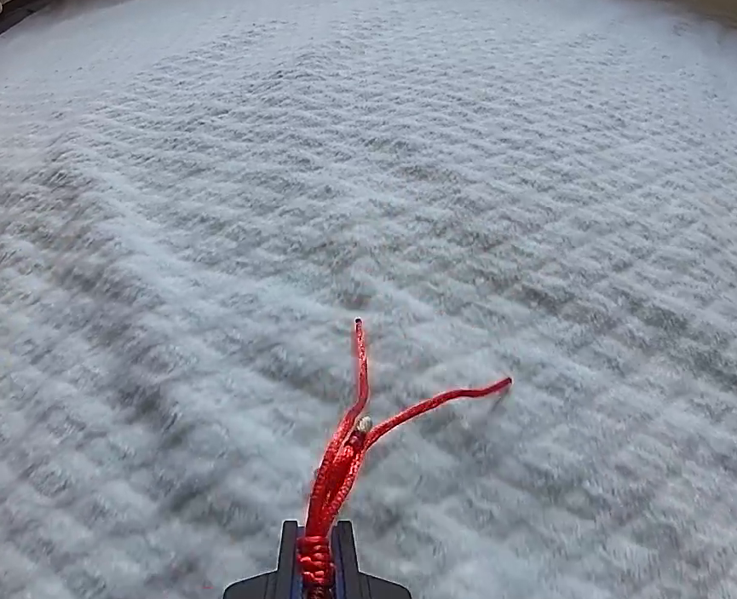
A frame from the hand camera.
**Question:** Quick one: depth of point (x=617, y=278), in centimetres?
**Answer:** roughly 20.5 cm

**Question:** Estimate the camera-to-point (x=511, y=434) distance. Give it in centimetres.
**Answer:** roughly 15.3 cm

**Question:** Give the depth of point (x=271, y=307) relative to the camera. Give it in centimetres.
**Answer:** roughly 18.8 cm

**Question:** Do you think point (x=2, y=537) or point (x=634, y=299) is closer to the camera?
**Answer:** point (x=2, y=537)

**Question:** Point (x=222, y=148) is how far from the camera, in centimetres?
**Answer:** roughly 27.6 cm

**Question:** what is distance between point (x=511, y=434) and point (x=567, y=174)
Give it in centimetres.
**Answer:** roughly 16.5 cm

